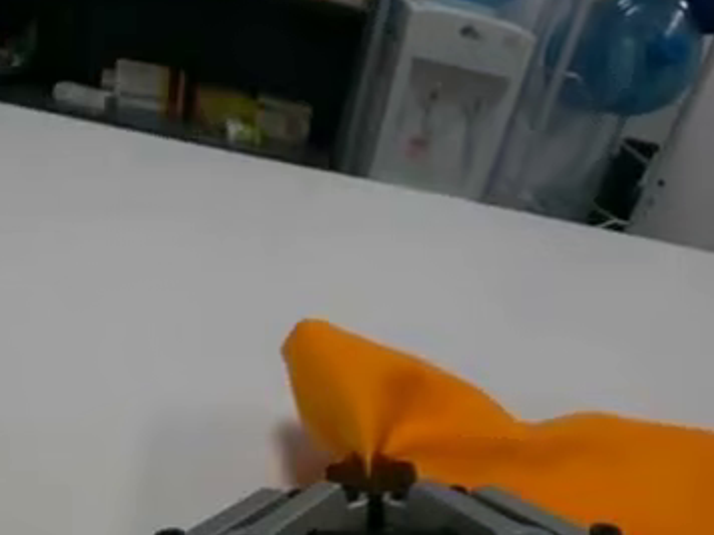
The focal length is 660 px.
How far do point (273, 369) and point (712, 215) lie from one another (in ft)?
7.188

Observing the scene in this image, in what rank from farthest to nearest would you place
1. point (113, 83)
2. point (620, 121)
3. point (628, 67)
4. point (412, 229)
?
1. point (620, 121)
2. point (113, 83)
3. point (628, 67)
4. point (412, 229)

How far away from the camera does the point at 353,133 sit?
175.1 cm

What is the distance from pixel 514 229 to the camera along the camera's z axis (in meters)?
0.593

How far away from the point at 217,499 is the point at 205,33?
172.0cm

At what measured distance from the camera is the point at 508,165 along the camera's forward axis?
80.20 inches

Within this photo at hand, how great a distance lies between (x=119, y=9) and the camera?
5.675 feet

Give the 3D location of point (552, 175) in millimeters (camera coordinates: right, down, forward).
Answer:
(596, -279, 2058)

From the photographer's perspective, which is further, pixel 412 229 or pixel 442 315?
pixel 412 229

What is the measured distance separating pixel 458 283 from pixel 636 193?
1.515 metres

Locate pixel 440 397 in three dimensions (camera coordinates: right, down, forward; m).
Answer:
(0.034, 0.054, 0.273)

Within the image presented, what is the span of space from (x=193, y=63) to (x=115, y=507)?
1.731 m

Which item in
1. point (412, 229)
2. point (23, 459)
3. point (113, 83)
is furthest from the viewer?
point (113, 83)

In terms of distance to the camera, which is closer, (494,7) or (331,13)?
(494,7)

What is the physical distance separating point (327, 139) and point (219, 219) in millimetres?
1442

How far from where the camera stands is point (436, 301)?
1.427ft

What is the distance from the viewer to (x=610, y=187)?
1.979 m

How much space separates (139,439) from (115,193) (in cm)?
24.7

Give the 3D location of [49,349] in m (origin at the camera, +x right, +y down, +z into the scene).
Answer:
(-0.143, 0.038, 0.298)

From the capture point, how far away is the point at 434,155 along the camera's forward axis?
1.635 meters

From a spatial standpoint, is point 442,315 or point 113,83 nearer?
point 442,315

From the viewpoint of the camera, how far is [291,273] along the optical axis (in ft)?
1.378

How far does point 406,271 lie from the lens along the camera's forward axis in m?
0.464
